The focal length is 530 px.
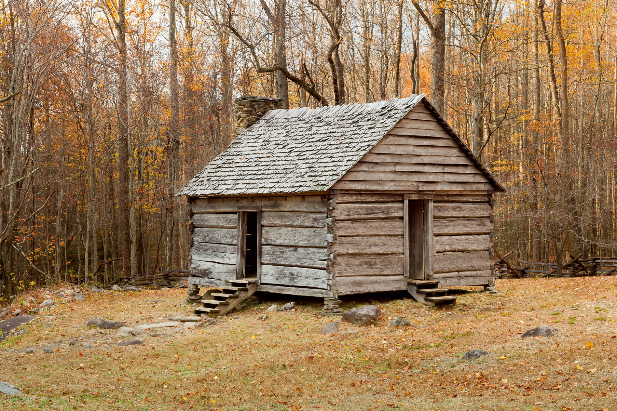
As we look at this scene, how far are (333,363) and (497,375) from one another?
2.36 m

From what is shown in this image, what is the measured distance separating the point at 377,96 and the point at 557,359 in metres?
27.4

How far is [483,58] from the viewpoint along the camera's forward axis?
1925 centimetres

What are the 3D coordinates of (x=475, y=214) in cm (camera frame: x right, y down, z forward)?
(427, 23, 1365)

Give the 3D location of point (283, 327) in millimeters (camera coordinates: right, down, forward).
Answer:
(-492, 2448, 10690)

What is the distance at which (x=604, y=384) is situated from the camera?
5.45 m

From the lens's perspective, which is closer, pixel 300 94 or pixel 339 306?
pixel 339 306

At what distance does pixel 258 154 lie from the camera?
47.8ft

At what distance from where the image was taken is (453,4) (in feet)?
69.1

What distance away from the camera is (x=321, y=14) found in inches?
952

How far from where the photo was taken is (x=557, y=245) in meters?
21.0

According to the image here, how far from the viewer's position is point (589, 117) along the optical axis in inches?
1169

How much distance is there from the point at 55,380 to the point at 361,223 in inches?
271

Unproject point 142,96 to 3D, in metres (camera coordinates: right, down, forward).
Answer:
(-6.95, -4.57, 22.30)

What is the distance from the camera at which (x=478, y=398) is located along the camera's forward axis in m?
5.69

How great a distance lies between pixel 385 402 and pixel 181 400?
2449 mm

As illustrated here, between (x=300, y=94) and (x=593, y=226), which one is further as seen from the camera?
(x=300, y=94)

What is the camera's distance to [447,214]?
43.1ft

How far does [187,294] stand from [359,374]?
9.39 m

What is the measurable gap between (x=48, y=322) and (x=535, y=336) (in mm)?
10298

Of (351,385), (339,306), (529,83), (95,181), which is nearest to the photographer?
(351,385)

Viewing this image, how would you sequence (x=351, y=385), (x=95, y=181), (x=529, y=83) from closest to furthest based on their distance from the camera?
(x=351, y=385)
(x=95, y=181)
(x=529, y=83)
